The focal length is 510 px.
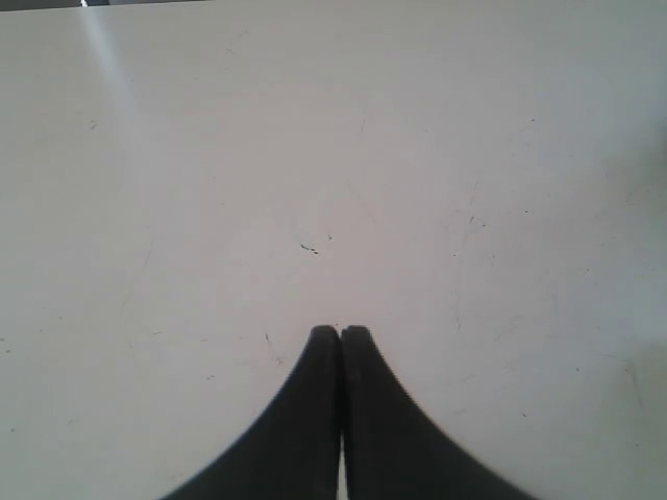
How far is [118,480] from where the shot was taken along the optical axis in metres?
0.215

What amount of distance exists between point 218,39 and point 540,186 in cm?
39.3

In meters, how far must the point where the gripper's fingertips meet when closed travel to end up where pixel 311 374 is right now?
0.028

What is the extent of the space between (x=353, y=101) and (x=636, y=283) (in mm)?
266

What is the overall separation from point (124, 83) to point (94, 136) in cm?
9.5

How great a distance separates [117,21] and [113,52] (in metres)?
0.100

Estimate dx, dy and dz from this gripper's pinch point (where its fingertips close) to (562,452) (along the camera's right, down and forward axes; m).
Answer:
(0.095, 0.062, 0.097)

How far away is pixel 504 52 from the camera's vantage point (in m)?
0.519

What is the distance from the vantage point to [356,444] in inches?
2.92

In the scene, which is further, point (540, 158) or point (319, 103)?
point (319, 103)

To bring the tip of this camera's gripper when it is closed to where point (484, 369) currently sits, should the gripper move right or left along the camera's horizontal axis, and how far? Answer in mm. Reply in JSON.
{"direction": "right", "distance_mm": 71}

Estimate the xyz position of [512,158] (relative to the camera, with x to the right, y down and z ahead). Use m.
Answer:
(0.132, -0.050, 0.375)

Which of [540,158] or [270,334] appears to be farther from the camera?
[540,158]

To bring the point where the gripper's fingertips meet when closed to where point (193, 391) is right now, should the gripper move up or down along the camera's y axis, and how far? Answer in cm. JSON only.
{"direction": "down", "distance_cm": 4.6}

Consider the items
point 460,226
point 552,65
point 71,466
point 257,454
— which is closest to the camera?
point 257,454

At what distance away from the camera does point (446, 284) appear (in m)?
0.287

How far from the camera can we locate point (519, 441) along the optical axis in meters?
0.220

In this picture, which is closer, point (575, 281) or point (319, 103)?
point (575, 281)

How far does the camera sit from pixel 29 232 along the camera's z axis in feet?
1.099

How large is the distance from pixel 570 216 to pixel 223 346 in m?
0.225

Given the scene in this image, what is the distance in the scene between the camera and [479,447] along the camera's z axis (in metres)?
0.219

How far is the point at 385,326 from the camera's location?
268mm

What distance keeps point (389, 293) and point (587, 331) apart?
0.101m

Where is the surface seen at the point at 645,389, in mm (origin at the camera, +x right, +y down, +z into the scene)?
(143, 74, 237)

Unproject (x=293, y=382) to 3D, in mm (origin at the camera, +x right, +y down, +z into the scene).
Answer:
(-7, 27, 89)

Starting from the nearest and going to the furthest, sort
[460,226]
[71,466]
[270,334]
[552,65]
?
[71,466]
[270,334]
[460,226]
[552,65]

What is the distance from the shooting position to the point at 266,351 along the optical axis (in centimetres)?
25.9
